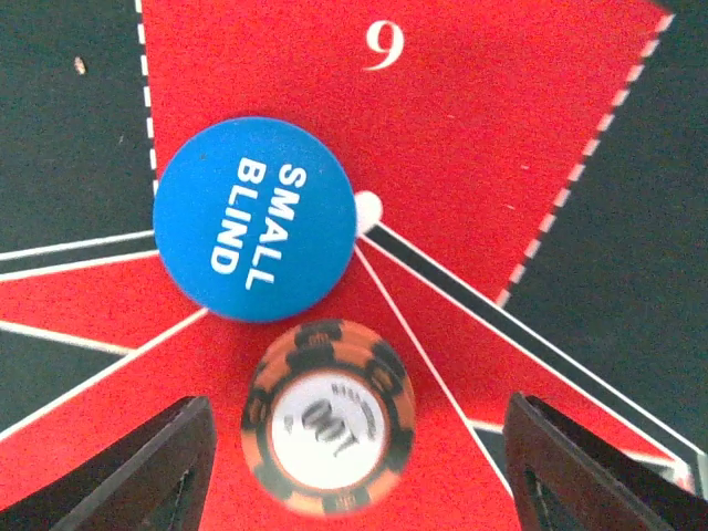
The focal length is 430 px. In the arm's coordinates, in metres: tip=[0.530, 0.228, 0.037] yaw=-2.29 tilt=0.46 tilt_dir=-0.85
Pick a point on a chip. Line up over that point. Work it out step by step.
Chip: at (328, 420)
Going straight down, the gripper lands at: (358, 420)
Offset right in the image ≈ -0.006 m
Offset up in the image ≈ 0.000 m
Image right, in the arm's axes = (cos(yaw), sin(yaw)) = (cos(-2.29), sin(-2.29)) = (-0.659, -0.752)
Image up, in the arm's axes = (-sin(yaw), cos(yaw)) = (0.752, -0.659)
Move = offset right · image right + offset up · image up = -0.006 · (-0.659, -0.752) + 0.000 · (0.752, -0.659) = (0.004, 0.005) m
New position = tip + move = (0.530, 0.228) + (0.004, 0.005) = (0.534, 0.233) m
Distance to move = √(0.004² + 0.005²) = 0.006 m
Lined up to begin with (within 0.02 m)? 0.006 < 0.02, so yes
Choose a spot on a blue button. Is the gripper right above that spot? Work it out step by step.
Blue button: at (254, 216)
Going straight down, the gripper lands at: (358, 420)
Offset right in the image ≈ -0.024 m
Offset up in the image ≈ 0.046 m
Image right, in the arm's axes = (cos(yaw), sin(yaw)) = (cos(-2.29), sin(-2.29)) = (-0.659, -0.752)
Image up, in the arm's axes = (-sin(yaw), cos(yaw)) = (0.752, -0.659)
Move = offset right · image right + offset up · image up = -0.024 · (-0.659, -0.752) + 0.046 · (0.752, -0.659) = (0.050, -0.012) m
New position = tip + move = (0.530, 0.228) + (0.050, -0.012) = (0.580, 0.216) m
Distance to move = √(0.050² + (-0.012)²) = 0.051 m
Lined up (within 0.02 m)? 0.051 ≥ 0.02, so no
